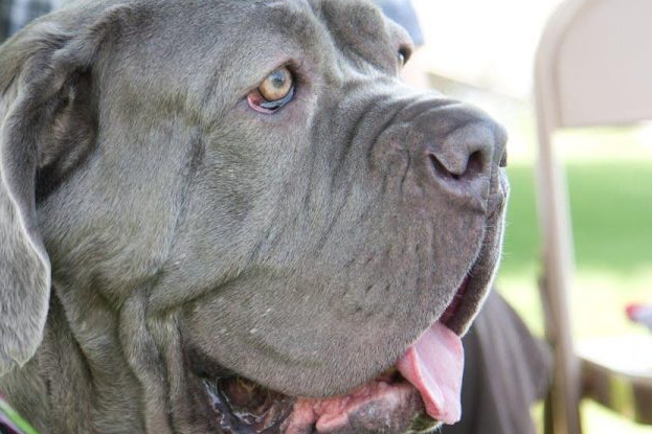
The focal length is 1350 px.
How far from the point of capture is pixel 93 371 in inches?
79.3

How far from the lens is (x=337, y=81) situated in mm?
2039

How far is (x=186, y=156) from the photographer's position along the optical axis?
6.35 feet

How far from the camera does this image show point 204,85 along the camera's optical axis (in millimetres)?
1936

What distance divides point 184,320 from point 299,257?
0.66 ft

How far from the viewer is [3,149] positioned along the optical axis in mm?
1800

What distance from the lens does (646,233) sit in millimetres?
11332

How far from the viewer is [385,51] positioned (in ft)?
7.26

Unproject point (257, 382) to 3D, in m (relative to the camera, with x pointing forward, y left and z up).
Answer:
(1.95, 0.10, -0.24)

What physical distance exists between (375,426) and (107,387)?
405 millimetres

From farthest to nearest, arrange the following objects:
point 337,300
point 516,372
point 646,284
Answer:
point 646,284
point 516,372
point 337,300

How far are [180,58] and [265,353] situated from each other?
0.44m

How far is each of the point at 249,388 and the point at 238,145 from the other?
38 cm

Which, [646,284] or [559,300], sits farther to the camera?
[646,284]

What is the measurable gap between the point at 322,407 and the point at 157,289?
1.01 feet

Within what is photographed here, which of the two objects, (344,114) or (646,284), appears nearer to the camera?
(344,114)

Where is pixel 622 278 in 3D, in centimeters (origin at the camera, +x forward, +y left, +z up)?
(898, -197, -41)

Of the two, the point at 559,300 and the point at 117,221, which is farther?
the point at 559,300

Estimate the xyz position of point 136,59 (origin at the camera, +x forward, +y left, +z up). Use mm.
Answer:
(1963, 277, 231)

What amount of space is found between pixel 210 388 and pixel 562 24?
6.02 feet

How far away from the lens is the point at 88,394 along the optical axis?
2022 millimetres

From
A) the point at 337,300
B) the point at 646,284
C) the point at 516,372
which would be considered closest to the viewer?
the point at 337,300

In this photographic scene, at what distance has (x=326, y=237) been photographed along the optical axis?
6.24ft
